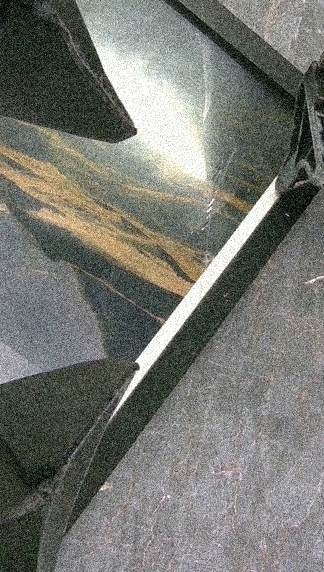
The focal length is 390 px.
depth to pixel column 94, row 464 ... 26.2 cm
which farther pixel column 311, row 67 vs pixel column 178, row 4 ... pixel column 178, row 4
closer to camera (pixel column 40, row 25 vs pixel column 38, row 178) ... pixel column 40, row 25
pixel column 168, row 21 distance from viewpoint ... 26.5 cm
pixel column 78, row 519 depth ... 26.8 cm
